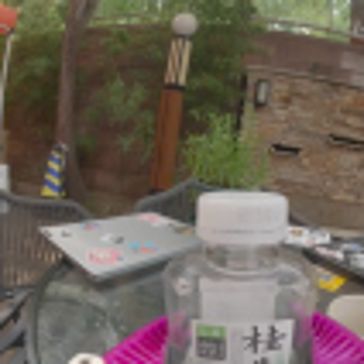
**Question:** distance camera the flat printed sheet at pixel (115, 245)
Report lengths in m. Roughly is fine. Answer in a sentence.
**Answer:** Along the camera's viewing axis, the flat printed sheet at pixel (115, 245) is 0.5 m out.

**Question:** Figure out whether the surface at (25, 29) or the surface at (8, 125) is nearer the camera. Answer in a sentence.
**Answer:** Looking at the surface at (8, 125) and the surface at (25, 29), what sits nearer the lens is the surface at (25, 29).

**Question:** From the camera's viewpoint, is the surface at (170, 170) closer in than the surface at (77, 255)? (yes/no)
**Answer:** No.

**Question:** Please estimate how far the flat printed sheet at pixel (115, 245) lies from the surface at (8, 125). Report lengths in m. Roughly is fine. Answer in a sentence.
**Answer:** Measured point to point, the flat printed sheet at pixel (115, 245) and the surface at (8, 125) are 3.7 m apart.

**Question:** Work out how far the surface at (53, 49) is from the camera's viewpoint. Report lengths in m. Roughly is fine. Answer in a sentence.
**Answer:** Relative to the camera, the surface at (53, 49) sits at a depth of 2.9 m.

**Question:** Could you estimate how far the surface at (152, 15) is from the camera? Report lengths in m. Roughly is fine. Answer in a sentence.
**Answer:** The range from the camera to the surface at (152, 15) is 2.9 m.

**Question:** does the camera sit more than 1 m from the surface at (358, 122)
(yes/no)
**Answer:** Yes.

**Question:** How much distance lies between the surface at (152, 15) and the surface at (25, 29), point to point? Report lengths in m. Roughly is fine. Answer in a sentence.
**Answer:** The real-world distance between the surface at (152, 15) and the surface at (25, 29) is approximately 1.7 m.

